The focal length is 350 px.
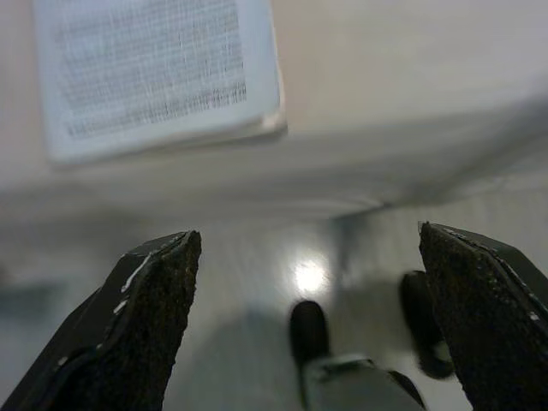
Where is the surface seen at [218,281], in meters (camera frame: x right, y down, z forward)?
(-0.107, 0.142, 0.647)

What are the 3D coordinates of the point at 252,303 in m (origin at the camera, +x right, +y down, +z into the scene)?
(-0.045, 0.184, 0.650)

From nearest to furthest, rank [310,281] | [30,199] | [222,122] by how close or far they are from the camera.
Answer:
[222,122], [30,199], [310,281]

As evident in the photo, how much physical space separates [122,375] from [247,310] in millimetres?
611

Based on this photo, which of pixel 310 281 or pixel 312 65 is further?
pixel 310 281

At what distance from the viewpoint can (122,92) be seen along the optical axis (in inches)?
7.55

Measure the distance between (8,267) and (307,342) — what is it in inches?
18.61

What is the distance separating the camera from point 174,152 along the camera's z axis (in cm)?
19.7

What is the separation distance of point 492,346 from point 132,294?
0.073 meters

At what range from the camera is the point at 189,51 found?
18.8 cm

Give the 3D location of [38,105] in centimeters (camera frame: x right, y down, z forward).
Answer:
(-13.7, -5.8, 19.9)

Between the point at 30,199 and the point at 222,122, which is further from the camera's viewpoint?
the point at 30,199

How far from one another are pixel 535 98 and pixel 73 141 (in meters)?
0.308

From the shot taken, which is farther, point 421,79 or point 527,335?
point 421,79

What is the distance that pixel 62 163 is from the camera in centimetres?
19.7

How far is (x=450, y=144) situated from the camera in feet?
0.891

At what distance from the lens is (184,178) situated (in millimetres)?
225

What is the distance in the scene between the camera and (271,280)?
2.145ft

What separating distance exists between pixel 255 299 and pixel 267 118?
1.696 feet

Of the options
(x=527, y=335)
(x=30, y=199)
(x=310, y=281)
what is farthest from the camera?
(x=310, y=281)

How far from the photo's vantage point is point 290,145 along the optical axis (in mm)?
223

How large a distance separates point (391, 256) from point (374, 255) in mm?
36

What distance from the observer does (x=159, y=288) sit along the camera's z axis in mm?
77
